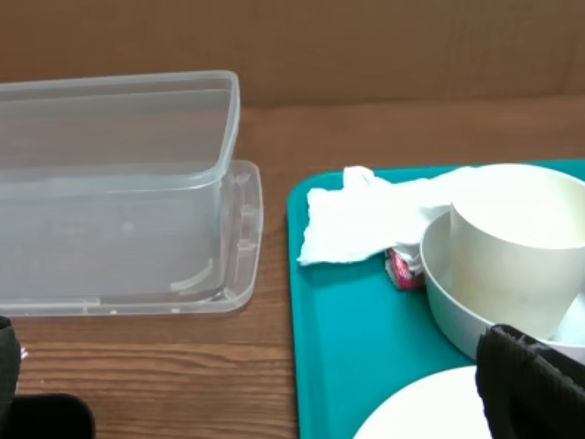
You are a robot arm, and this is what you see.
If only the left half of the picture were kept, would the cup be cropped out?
yes
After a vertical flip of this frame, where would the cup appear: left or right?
right
